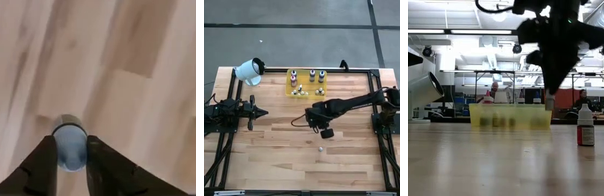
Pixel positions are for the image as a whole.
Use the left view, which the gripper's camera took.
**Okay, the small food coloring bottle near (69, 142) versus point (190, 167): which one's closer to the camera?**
the small food coloring bottle near (69, 142)

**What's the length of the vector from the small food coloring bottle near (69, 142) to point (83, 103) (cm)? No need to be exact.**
8 centimeters

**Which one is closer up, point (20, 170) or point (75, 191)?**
point (20, 170)

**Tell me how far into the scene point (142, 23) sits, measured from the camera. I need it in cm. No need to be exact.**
20 centimeters

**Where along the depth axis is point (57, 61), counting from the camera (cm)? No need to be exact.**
19 centimeters

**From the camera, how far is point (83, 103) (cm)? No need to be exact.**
20 centimeters

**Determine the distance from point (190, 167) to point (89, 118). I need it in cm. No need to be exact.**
11 centimeters

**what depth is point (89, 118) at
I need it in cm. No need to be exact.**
20 centimeters

